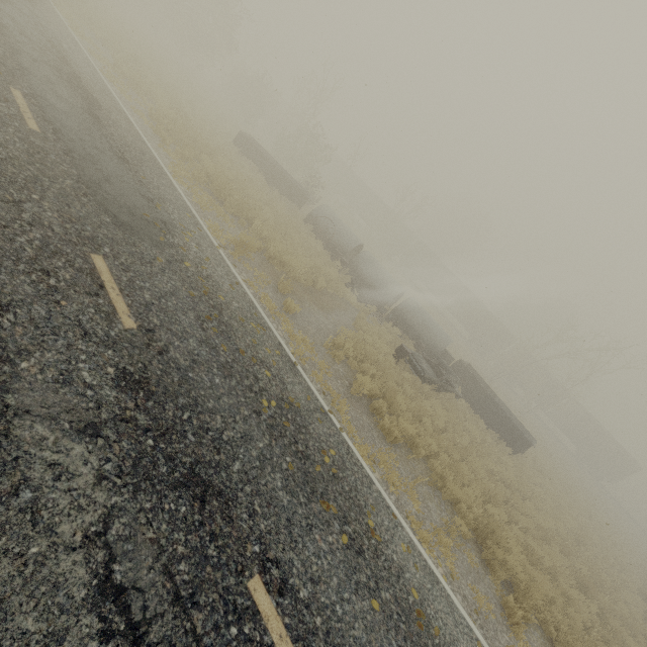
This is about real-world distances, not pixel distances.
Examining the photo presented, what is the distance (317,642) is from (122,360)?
12.9ft

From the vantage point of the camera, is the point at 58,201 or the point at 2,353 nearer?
the point at 2,353

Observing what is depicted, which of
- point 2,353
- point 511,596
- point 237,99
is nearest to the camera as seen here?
point 2,353

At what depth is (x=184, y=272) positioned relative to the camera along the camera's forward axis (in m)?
6.59

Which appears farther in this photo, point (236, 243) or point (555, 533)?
point (555, 533)

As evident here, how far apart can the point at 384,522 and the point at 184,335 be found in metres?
4.79

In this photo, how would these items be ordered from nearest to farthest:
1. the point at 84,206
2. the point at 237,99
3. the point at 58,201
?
the point at 58,201, the point at 84,206, the point at 237,99

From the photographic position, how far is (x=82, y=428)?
3266mm

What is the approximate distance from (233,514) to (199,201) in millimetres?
9364

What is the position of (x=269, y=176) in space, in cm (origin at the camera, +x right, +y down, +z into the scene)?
(-354, -963, 2117)

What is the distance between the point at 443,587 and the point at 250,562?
425 cm

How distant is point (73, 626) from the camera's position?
2.34 metres

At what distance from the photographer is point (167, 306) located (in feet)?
17.9

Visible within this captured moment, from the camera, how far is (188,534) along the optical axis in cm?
329

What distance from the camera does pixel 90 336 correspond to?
404 centimetres

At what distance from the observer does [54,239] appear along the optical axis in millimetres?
4691

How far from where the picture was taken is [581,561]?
1308 centimetres

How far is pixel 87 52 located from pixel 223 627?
746 inches

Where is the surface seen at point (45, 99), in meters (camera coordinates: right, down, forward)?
(-6.31, -5.09, 7.36)

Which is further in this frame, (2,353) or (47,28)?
(47,28)

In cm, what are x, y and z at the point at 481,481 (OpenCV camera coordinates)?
(552, 552, 1128)
